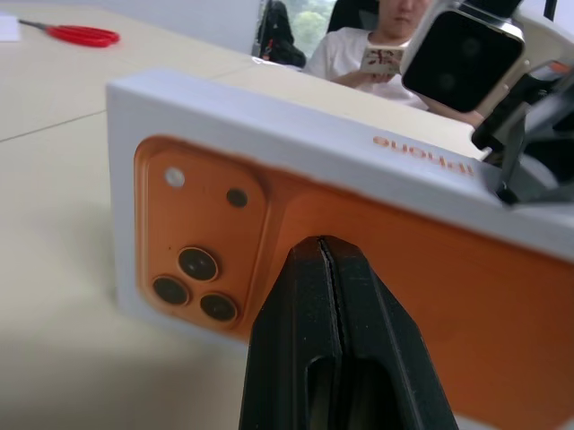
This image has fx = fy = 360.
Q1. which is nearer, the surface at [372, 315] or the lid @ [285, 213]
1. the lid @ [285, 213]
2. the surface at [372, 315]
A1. 2

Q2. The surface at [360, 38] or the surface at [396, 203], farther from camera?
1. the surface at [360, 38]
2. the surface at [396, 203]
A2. 1

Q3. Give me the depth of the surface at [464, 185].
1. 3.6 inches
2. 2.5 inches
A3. 1

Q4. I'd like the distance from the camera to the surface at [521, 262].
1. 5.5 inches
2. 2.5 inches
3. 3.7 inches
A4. 3

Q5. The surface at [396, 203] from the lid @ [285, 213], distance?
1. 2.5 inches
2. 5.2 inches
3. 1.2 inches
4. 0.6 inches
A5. 3

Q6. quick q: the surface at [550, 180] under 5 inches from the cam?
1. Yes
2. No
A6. 1

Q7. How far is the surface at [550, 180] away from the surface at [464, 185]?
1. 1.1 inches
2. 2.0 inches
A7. 1

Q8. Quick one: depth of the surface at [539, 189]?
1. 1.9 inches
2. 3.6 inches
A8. 2

